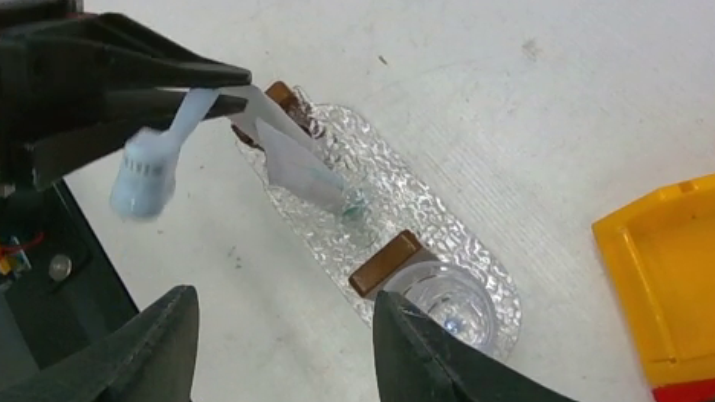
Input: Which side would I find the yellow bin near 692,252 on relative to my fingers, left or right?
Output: right
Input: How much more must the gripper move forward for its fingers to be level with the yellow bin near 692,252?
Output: approx. 18.5 cm
